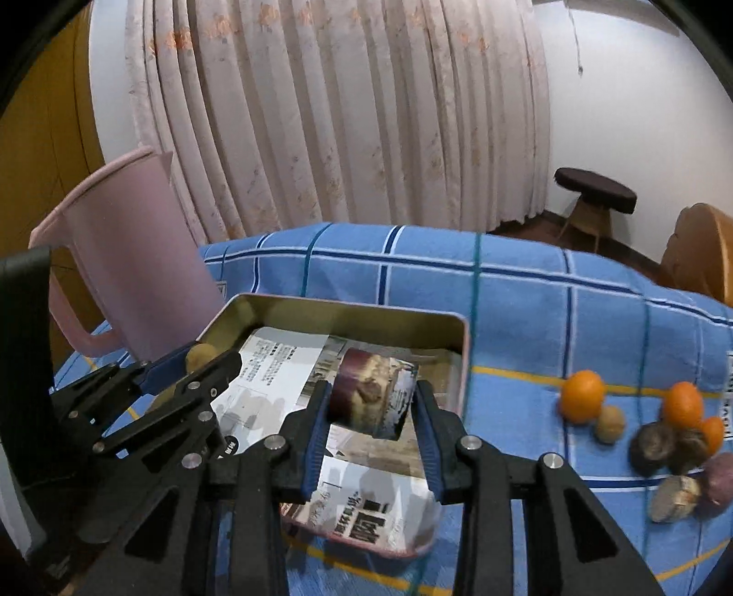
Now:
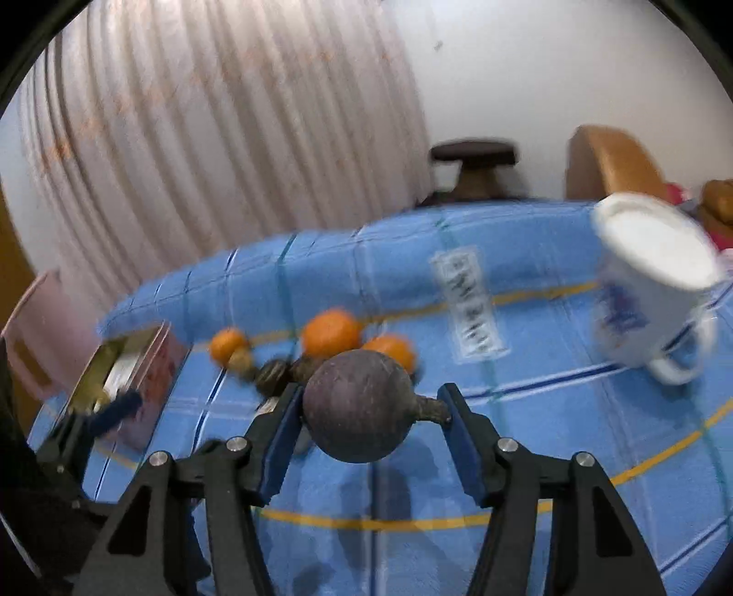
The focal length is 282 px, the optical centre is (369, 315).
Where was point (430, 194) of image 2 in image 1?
[538, 214]
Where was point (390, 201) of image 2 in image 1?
[504, 209]
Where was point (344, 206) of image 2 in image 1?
[469, 201]
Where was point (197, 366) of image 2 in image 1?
[506, 404]
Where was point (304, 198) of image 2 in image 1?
[440, 180]
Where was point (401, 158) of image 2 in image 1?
[525, 169]
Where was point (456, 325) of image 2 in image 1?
[720, 407]
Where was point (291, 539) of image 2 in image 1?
out of view
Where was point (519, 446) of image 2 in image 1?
on the gripper
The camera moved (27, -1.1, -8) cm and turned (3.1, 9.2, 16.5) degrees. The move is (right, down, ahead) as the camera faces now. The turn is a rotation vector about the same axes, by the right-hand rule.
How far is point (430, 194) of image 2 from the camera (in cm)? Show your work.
Same point in image 1: (538, 214)
Lens distortion: too large to triangulate
Depth ≈ 221.9 cm
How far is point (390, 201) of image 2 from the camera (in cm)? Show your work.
Same point in image 1: (504, 209)
Lens distortion: too large to triangulate
Depth ≈ 189.4 cm
